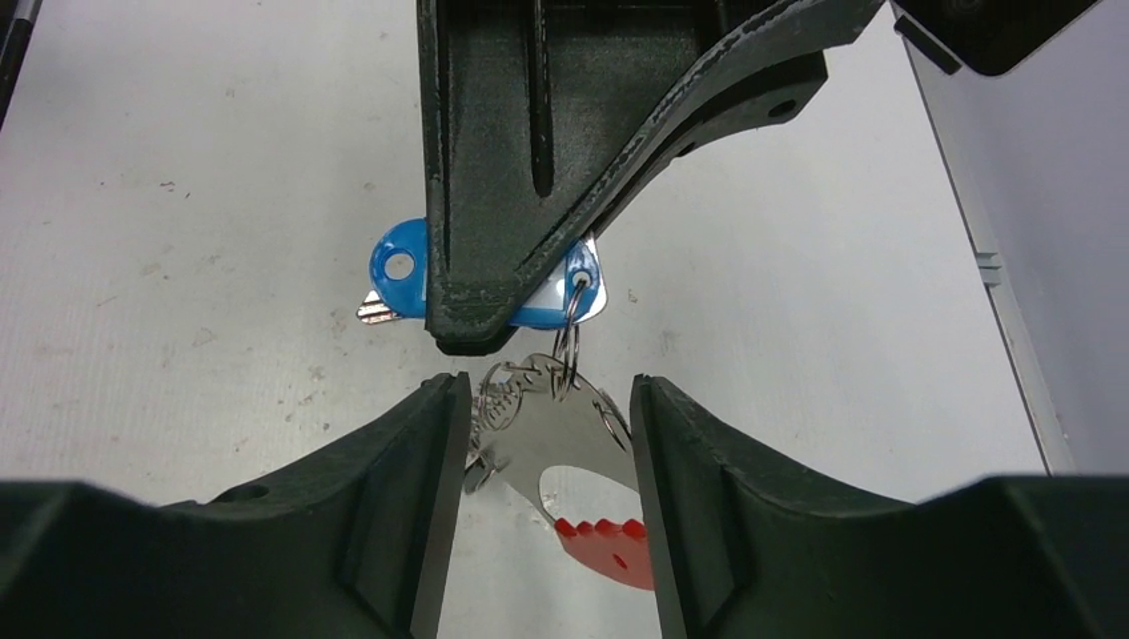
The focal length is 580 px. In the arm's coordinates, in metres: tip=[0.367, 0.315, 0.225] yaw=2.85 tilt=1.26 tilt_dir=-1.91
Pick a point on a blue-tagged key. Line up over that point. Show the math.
Blue-tagged key: at (397, 265)
Spot straight below the gripper: (502, 483)
Offset right in the image ≈ -0.036 m
Offset up in the image ≈ 0.016 m
Image right, in the arm's axes = (cos(yaw), sin(yaw)) = (cos(2.85), sin(2.85)) = (-0.958, 0.287)
Image up, in the arm's axes = (-sin(yaw), cos(yaw)) = (-0.287, -0.958)
Move = offset right × image right + offset up × image up = -0.036 × (-0.958, 0.287) + 0.016 × (-0.287, -0.958) = (0.030, -0.026) m
Goal = tip + move = (0.367, 0.315) + (0.030, -0.026) = (0.397, 0.289) m
Length of the move = √(0.030² + (-0.026)²) = 0.040 m
Lined up already (within 0.02 m)? 0.040 ≥ 0.02, so no
